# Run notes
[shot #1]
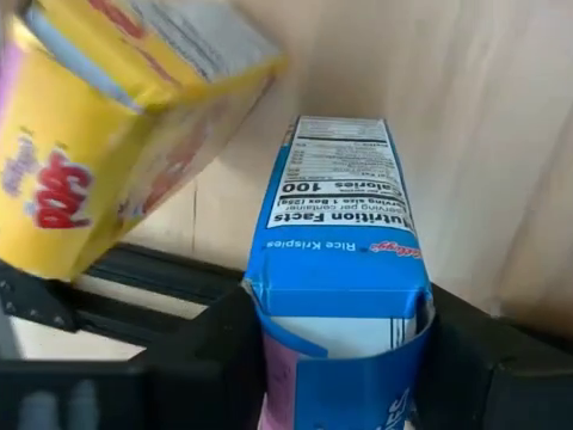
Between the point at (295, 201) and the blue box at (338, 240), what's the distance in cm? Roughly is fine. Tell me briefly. About 2 cm apart.
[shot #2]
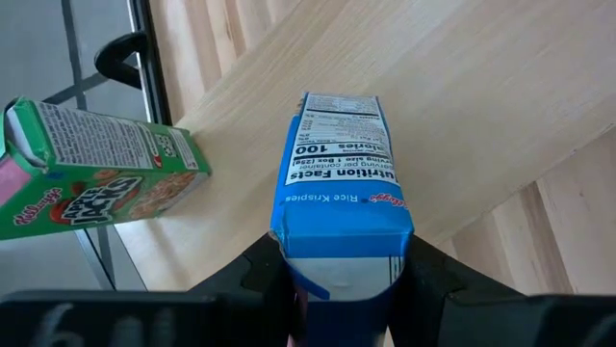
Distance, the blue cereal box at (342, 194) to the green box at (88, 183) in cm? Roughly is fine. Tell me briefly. ~15 cm
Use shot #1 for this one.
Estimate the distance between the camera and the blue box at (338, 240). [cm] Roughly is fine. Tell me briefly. 8 cm or so.
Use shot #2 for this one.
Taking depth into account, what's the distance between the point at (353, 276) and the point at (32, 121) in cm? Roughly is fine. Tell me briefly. Straight line: 15 cm.
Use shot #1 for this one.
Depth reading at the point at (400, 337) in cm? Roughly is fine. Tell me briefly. It's about 7 cm away.
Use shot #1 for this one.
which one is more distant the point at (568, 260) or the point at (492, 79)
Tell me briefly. I think the point at (568, 260).
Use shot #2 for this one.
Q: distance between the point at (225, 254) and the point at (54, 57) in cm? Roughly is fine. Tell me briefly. 223 cm
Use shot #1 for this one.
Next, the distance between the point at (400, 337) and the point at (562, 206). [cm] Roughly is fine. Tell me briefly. It's about 17 cm.
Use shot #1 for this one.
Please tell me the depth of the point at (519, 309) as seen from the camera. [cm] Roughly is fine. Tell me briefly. Estimated at 22 cm.
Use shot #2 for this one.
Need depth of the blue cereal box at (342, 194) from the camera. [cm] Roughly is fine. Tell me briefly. 8 cm or so.
